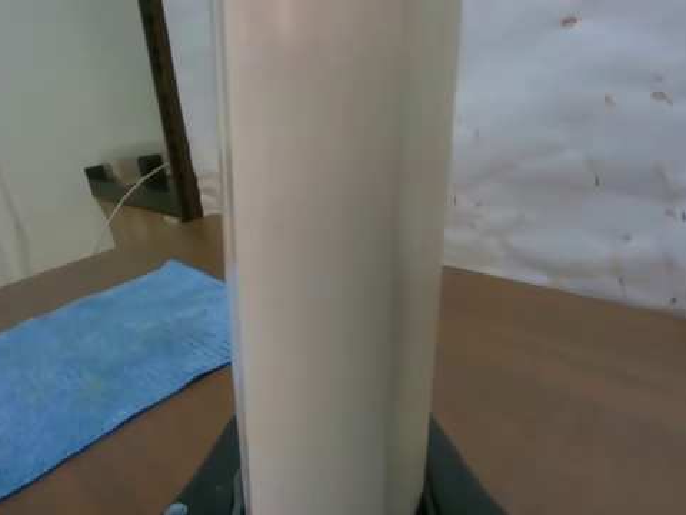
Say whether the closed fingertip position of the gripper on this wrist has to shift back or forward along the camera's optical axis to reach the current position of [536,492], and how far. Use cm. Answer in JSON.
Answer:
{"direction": "forward", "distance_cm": 16.8}

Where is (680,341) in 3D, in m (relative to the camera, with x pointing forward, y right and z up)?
(0.377, 0.268, -0.066)

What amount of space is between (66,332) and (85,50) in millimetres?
1404

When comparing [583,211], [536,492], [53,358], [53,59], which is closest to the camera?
[536,492]

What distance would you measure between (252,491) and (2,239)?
5.881 feet

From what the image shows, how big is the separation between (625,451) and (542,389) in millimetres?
67

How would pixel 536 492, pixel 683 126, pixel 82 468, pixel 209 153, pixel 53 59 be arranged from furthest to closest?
1. pixel 53 59
2. pixel 209 153
3. pixel 683 126
4. pixel 82 468
5. pixel 536 492

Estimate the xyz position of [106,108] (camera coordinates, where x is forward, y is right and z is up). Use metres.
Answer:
(1.631, -0.843, 0.532)

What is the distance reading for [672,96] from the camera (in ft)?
1.208

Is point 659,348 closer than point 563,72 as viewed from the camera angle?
Yes

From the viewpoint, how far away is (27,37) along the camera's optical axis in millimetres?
1433

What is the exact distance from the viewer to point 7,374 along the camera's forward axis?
0.459 m

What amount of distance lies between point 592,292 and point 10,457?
519mm

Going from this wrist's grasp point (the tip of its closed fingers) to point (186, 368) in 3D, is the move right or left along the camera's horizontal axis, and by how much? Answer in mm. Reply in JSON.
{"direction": "left", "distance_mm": 141}

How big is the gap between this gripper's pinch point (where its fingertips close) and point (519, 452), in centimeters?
24.4

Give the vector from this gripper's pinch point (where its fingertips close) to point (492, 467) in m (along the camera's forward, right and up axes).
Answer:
(0.188, 0.094, -0.097)

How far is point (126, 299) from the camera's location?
0.590 metres

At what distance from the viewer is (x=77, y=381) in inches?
16.82

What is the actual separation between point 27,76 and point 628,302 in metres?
1.736

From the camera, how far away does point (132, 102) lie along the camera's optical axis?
66.49 inches

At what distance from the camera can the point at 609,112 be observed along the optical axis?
401 mm

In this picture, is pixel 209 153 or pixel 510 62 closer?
pixel 510 62

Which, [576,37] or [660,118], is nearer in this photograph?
[660,118]

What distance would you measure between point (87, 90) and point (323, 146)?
184.9cm

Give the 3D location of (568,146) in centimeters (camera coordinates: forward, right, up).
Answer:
(43.1, 20.4, 10.1)

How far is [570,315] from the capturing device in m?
0.432

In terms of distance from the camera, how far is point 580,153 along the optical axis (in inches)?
16.80
